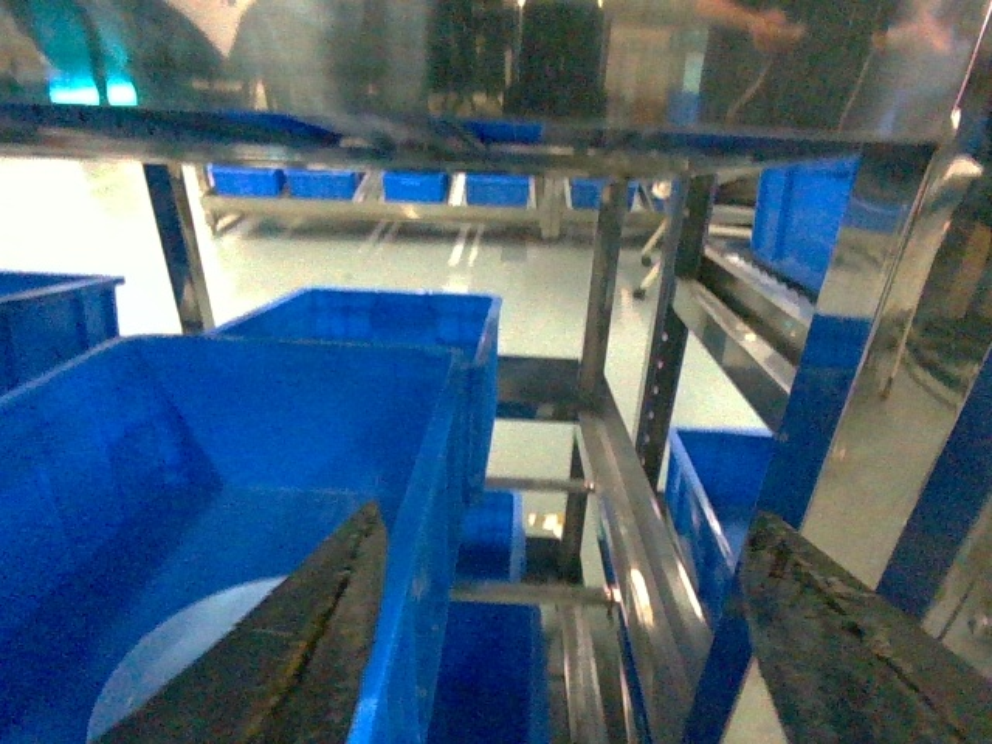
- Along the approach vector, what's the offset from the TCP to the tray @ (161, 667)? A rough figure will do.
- Only counting the approach direction, the tray @ (161, 667) is forward of the fingertip plane by 0.19 m.
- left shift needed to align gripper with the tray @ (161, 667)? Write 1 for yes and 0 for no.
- 1
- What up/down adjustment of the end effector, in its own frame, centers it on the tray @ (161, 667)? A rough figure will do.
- The TCP, moving up or down in the gripper's own frame to center on the tray @ (161, 667), needs to go 0.31 m down.
